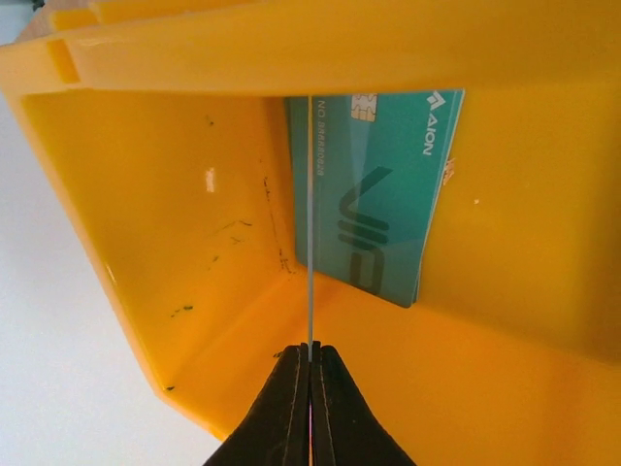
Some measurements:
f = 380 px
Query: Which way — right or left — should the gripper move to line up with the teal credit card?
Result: right
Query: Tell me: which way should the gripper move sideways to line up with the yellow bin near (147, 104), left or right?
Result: left
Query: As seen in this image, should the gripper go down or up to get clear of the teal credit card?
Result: down
